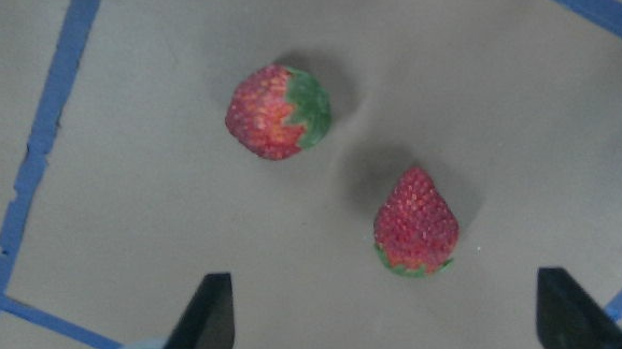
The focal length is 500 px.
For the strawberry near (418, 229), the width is 1 inch.
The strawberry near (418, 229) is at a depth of 7 inches.
